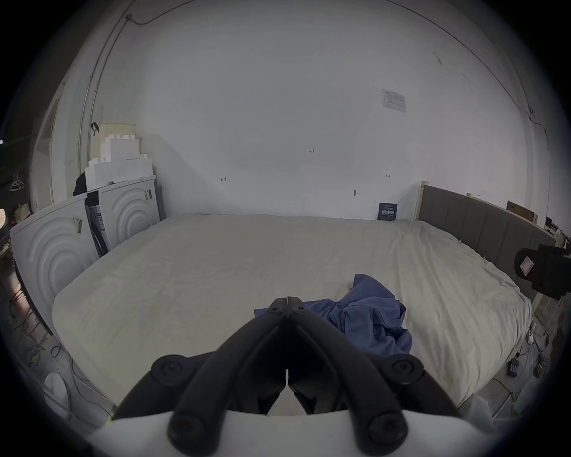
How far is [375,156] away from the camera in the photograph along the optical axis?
1.067 metres

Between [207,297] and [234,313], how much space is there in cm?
10.5

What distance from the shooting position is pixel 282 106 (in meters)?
0.982

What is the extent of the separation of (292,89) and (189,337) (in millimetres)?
1412

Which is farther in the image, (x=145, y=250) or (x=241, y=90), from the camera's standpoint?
(x=241, y=90)

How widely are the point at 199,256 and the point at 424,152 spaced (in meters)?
1.728

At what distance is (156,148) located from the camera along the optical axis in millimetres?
1085

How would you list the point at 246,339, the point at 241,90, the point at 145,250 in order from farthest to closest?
the point at 241,90 > the point at 145,250 > the point at 246,339

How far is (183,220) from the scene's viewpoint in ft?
3.409

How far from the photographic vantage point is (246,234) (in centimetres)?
83.9

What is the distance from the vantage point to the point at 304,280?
1.654ft

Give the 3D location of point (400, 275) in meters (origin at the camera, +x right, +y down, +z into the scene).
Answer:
(0.404, 0.163, 0.492)

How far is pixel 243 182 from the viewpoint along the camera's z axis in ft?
3.882

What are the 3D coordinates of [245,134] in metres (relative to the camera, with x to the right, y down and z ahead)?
(-0.282, -0.676, 1.060)

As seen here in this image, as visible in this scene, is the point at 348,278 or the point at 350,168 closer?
the point at 348,278

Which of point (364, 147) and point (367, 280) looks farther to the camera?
point (364, 147)

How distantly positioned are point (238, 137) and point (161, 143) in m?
0.729

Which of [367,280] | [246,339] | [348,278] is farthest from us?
[348,278]

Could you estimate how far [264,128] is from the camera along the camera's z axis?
1044 millimetres

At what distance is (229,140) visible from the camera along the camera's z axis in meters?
1.077

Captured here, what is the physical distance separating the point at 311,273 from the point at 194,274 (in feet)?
1.275

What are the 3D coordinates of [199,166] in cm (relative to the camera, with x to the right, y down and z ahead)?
(-66.2, -48.4, 114.7)

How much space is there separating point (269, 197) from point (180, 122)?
38.76 inches
